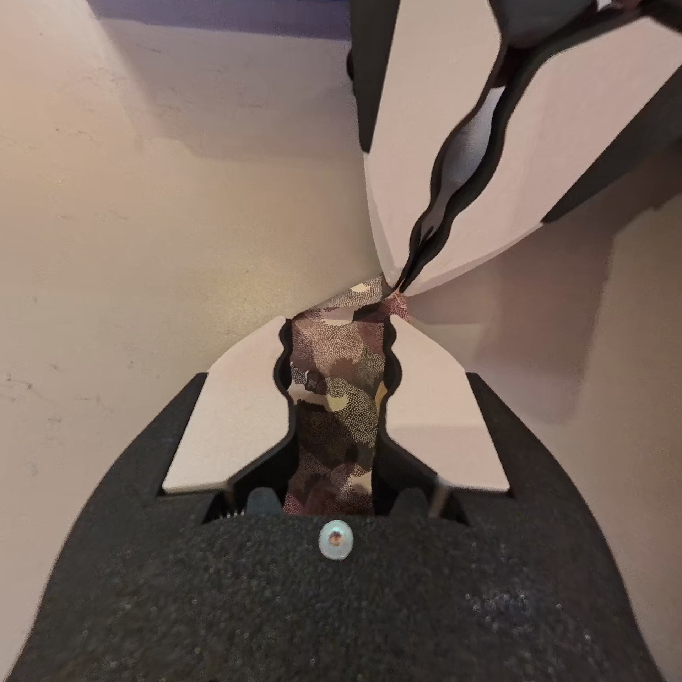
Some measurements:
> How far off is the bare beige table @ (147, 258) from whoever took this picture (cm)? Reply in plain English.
The camera sees the bare beige table @ (147, 258) at a depth of 15.3 cm.
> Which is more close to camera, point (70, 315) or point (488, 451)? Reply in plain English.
Out of point (70, 315) and point (488, 451), closest to the camera is point (488, 451).
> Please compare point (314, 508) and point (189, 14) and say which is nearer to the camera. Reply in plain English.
Of point (189, 14) and point (314, 508), the one nearer the lens is point (314, 508).
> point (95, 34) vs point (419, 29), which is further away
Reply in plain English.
Of point (95, 34) and point (419, 29), the one farther from the camera is point (95, 34).
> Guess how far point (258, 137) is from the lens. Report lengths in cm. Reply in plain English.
Point (258, 137) lies at roughly 16.5 cm from the camera.
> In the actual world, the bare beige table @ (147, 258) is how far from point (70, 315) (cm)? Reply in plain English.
Taking depth into account, the bare beige table @ (147, 258) and point (70, 315) are 4.8 cm apart.
